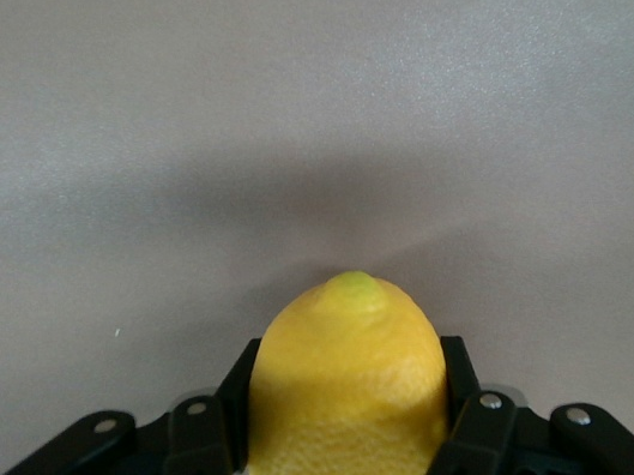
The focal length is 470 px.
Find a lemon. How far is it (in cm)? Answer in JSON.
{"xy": [350, 382], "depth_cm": 11.7}
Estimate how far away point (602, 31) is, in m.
0.167
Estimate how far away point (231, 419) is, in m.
0.118
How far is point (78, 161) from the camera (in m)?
0.172
